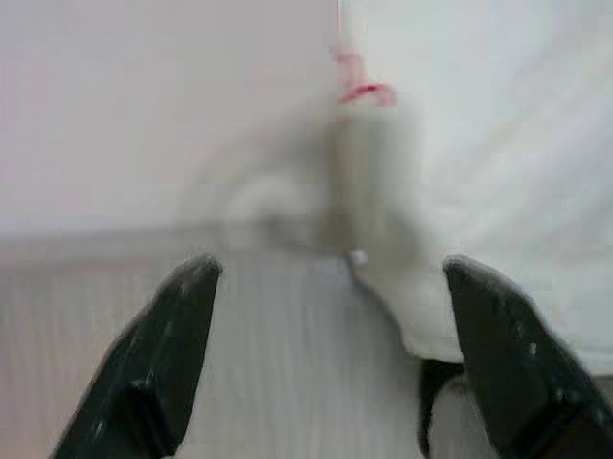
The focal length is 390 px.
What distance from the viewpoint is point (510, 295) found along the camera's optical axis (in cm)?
8.4

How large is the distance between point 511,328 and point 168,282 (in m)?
0.076

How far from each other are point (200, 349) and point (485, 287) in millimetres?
68

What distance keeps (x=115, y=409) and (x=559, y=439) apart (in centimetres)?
7.7

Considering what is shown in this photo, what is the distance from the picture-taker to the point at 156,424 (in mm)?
71

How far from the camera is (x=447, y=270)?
11.2cm

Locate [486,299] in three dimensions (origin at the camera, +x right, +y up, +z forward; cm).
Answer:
(4.0, -1.6, 8.8)

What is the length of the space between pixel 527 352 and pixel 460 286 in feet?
0.103

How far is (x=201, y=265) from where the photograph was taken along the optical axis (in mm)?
104

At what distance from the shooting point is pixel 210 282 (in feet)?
0.331

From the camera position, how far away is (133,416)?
6.8cm

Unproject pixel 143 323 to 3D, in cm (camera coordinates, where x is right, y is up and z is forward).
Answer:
(-3.3, -1.9, 7.6)

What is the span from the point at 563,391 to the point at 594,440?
1.1 cm

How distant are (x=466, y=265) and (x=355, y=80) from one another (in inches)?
6.15

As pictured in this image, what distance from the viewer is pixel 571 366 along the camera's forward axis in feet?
0.226

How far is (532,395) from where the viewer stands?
0.069m

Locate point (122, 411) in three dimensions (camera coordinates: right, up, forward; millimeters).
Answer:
(-31, -31, 65)

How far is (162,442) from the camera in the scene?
7.4cm
